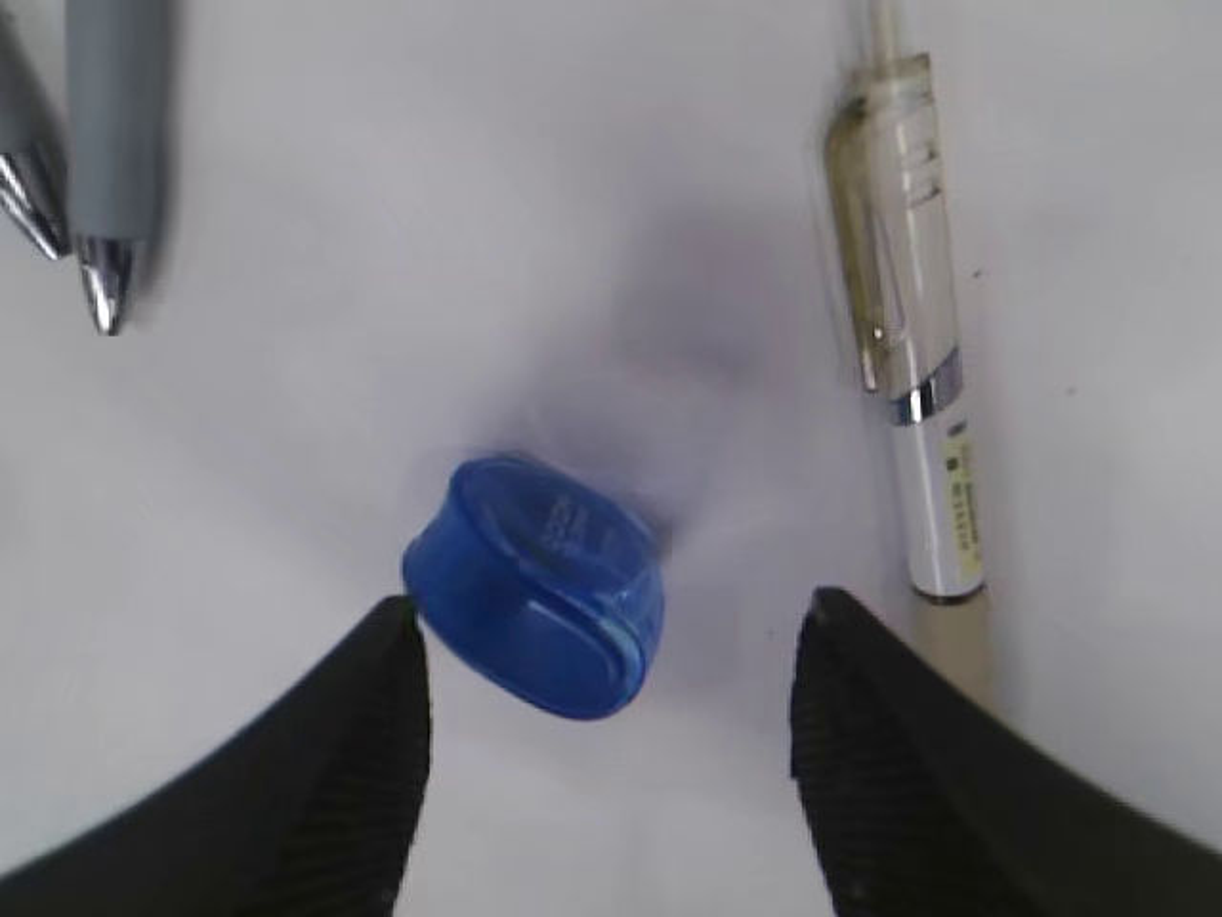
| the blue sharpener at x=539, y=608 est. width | 3.8 cm |
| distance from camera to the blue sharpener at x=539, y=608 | 12.8 cm |
